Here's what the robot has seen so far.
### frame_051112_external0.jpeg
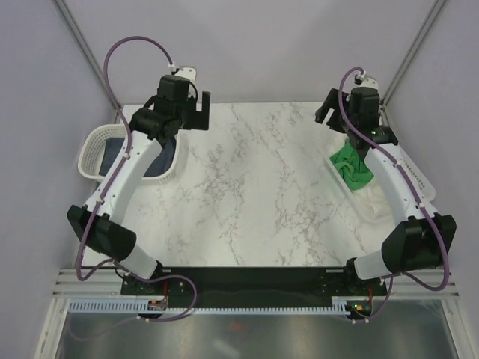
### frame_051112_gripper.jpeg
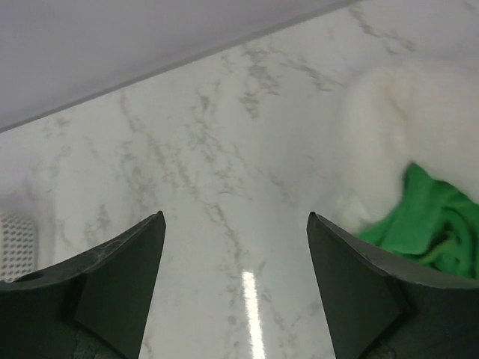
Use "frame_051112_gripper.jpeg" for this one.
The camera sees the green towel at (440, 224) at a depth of 0.272 meters.
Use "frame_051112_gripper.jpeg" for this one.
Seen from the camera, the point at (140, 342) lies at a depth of 0.116 meters.
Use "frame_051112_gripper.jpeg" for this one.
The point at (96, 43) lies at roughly 0.472 meters from the camera.
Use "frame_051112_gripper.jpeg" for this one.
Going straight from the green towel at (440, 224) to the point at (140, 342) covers 0.278 meters.
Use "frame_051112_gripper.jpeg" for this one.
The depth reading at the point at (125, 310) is 0.099 meters.
